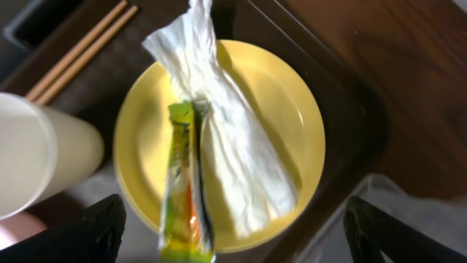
(1) If I add a logo on one half, which half makes it overlap the cup, right or left?
Solution: Left.
(2) Would moving the gripper right in the camera's view bring it closer to the cup?
Solution: No.
